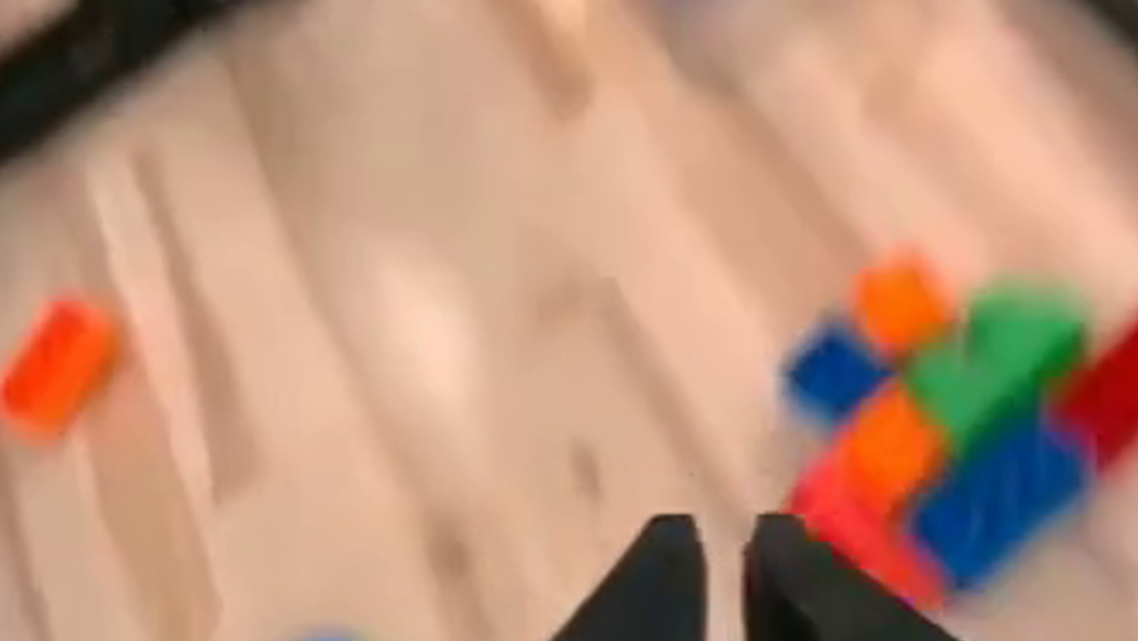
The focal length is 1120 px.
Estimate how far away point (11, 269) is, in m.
0.615
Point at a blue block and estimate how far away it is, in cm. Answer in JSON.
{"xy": [1019, 481], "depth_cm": 38.1}
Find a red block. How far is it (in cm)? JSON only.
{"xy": [1115, 395], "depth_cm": 38.2}
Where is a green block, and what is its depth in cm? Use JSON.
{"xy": [978, 375], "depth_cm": 39.1}
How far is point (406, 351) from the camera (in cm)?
51.0
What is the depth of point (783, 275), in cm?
46.6
